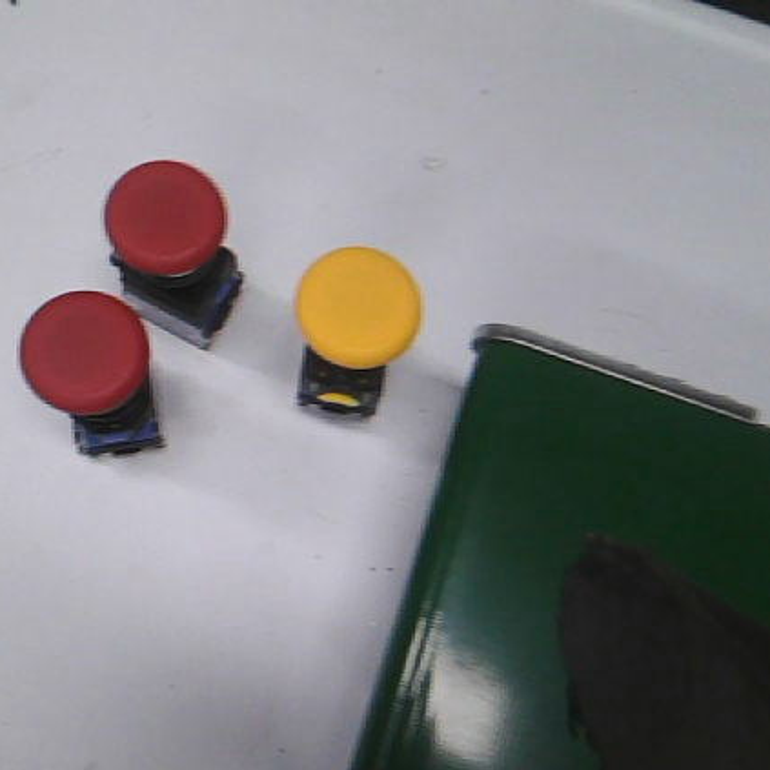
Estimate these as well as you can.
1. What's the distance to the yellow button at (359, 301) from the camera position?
Approx. 26.7 cm
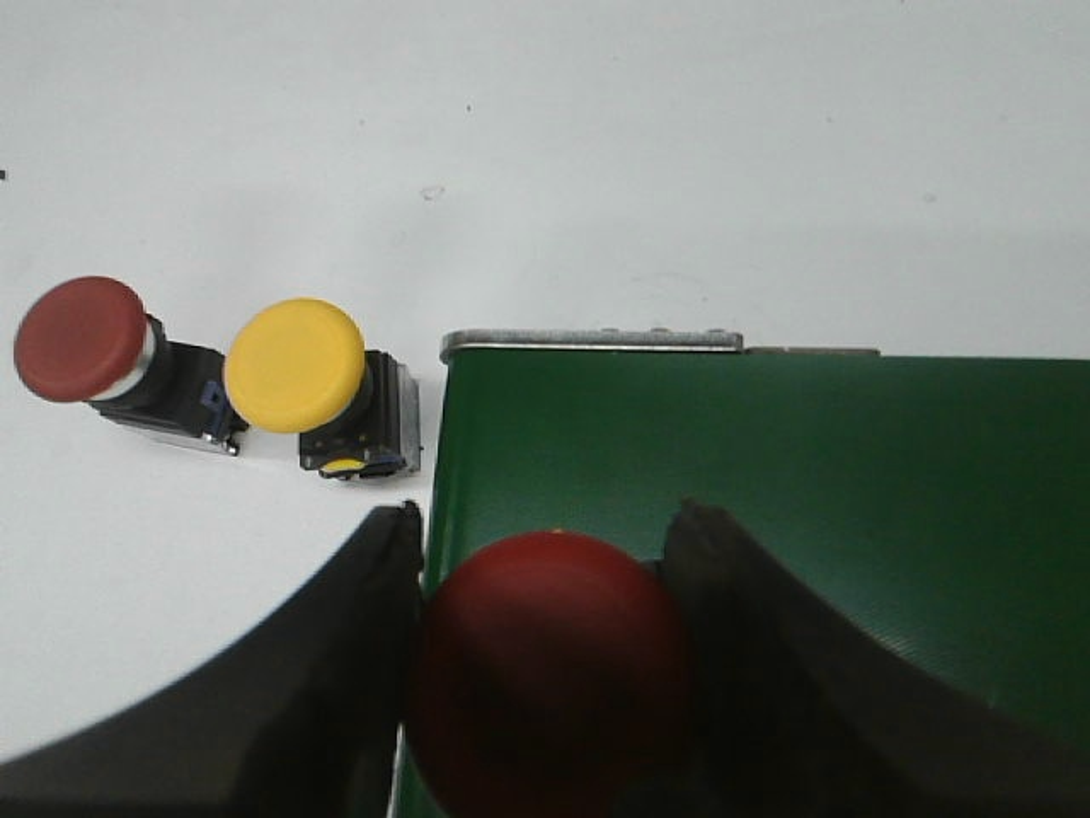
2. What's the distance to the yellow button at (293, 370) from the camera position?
Approx. 22.5 cm
